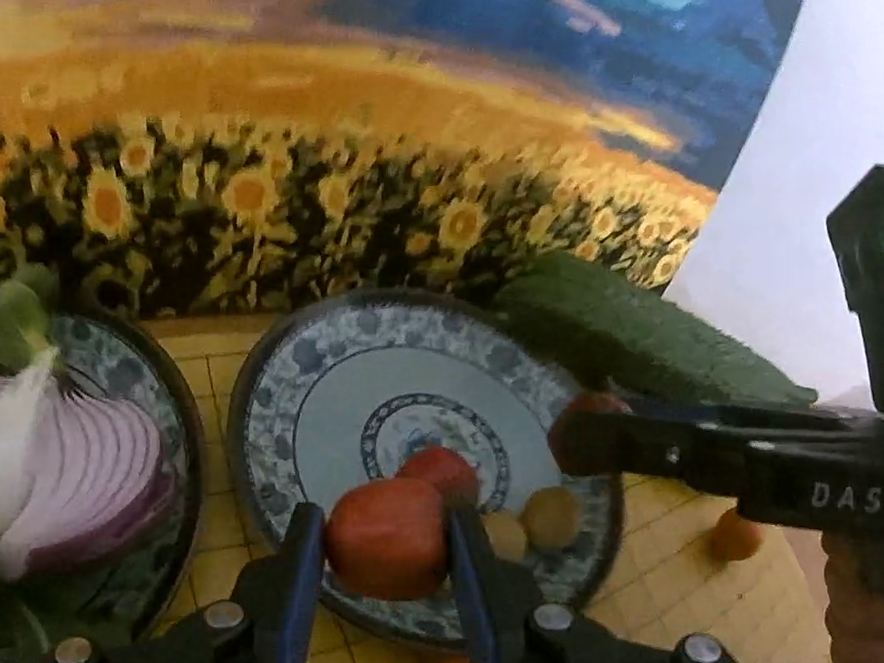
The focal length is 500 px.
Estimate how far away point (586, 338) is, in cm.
23.6
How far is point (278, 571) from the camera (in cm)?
9.2
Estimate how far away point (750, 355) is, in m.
0.283
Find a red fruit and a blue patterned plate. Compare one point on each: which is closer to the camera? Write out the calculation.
Red fruit: pixel (386, 547), depth ≈ 11.4 cm
Blue patterned plate: pixel (363, 380), depth ≈ 22.7 cm
Compare the depths: 11.4 < 22.7
Closer to the camera: red fruit
